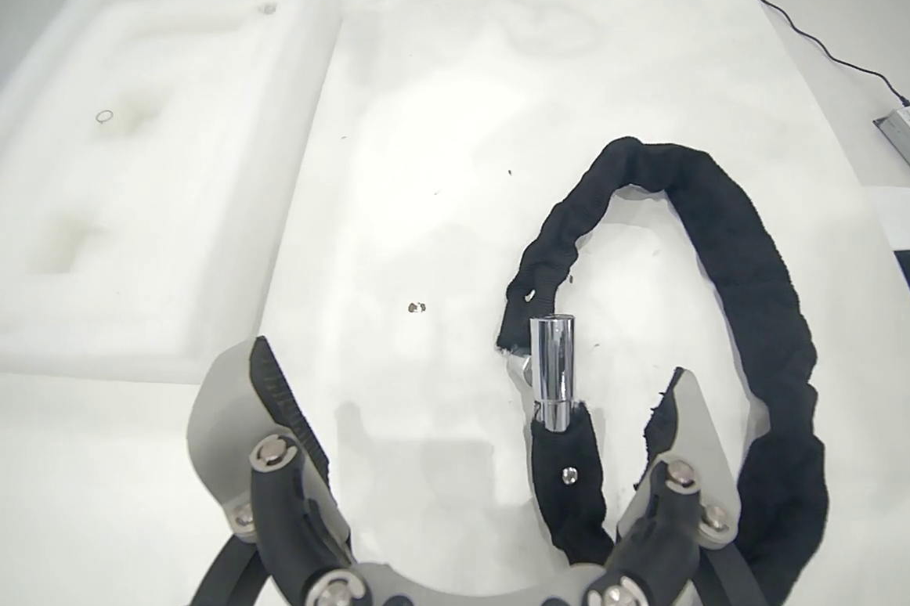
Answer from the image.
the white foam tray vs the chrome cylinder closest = the chrome cylinder
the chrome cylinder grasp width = 0.7 inches
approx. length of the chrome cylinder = 1.9 inches
